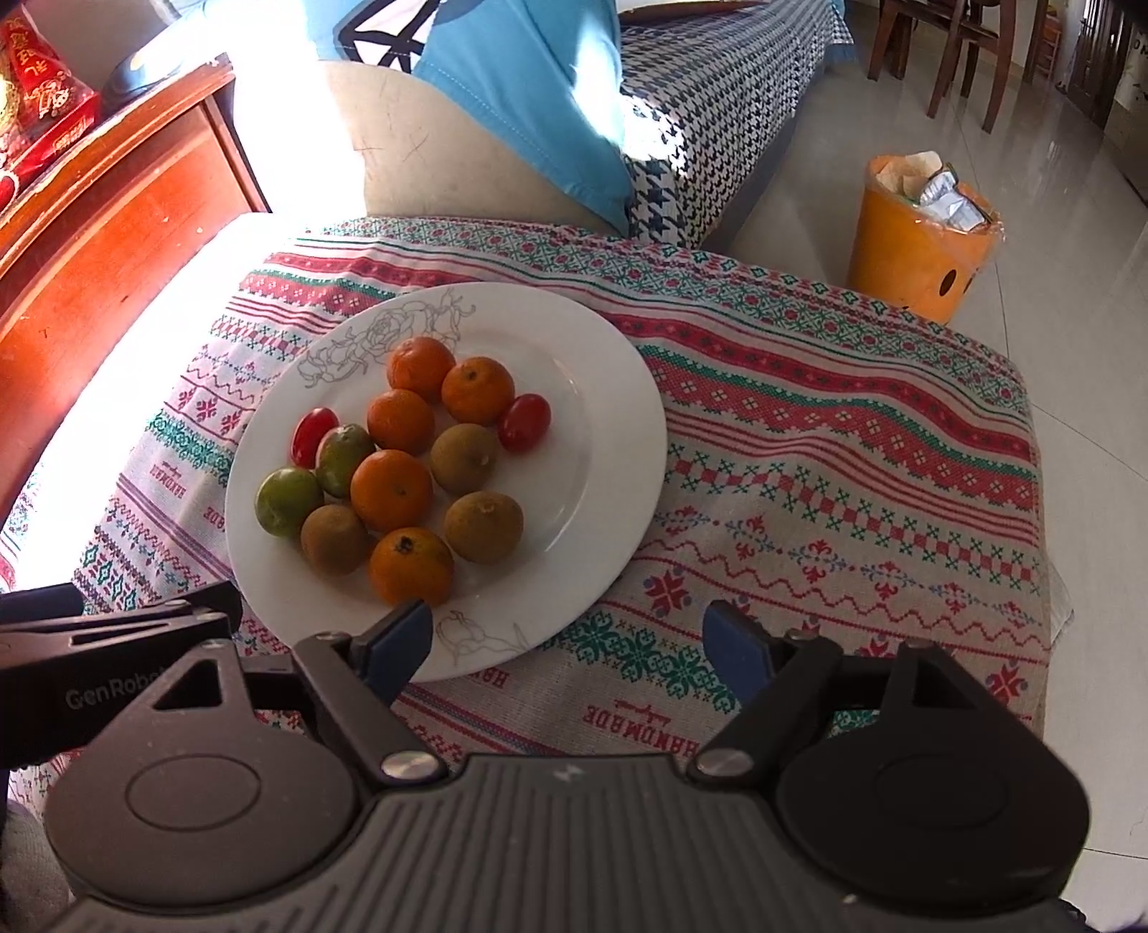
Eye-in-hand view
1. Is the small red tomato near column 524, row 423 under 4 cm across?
yep
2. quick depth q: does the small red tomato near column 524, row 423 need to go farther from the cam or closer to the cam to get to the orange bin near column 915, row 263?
farther
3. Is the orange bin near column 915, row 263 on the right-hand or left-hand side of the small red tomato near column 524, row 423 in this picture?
right
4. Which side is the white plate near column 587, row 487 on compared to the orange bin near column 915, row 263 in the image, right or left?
left
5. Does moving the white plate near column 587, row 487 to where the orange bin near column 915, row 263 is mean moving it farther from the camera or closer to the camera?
farther
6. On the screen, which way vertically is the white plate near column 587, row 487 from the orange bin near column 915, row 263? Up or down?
down
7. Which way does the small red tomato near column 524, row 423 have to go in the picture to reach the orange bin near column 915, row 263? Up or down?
up
